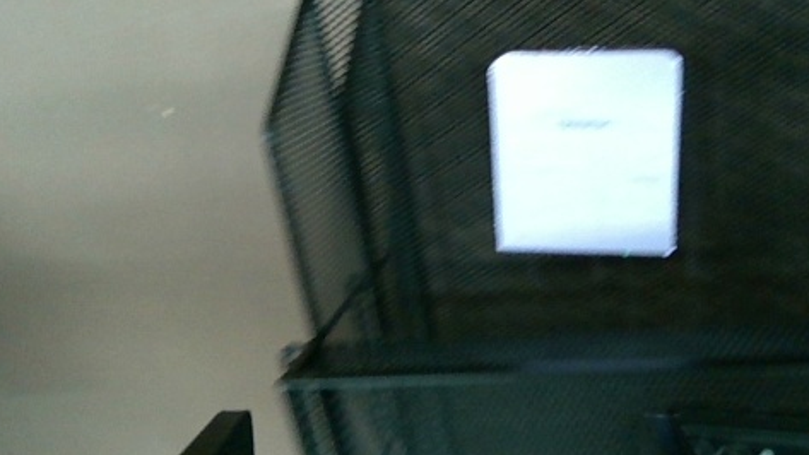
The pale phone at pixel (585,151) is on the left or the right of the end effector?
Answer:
right
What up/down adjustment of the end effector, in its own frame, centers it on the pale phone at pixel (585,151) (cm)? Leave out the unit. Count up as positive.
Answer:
6.3
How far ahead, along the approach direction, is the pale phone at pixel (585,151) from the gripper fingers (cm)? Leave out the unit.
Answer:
10.8
